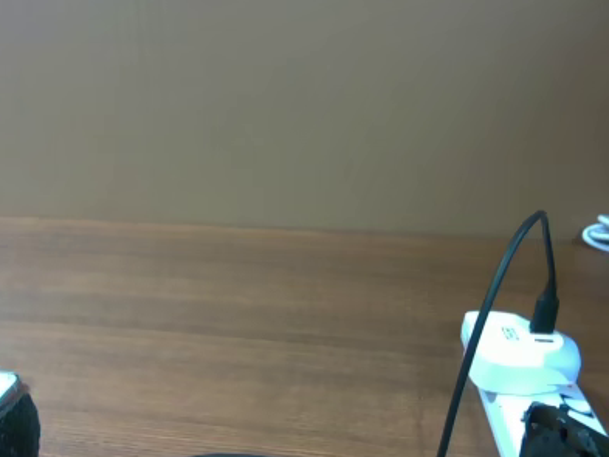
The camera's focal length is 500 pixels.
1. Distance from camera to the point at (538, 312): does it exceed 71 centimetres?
No
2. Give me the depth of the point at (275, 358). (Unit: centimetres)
Approximately 40.4 centimetres
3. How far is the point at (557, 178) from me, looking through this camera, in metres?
Approximately 0.606 metres
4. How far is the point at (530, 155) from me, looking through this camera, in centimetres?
Approximately 59.5 centimetres
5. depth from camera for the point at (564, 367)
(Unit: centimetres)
Approximately 33.0 centimetres
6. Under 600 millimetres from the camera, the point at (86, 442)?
Yes
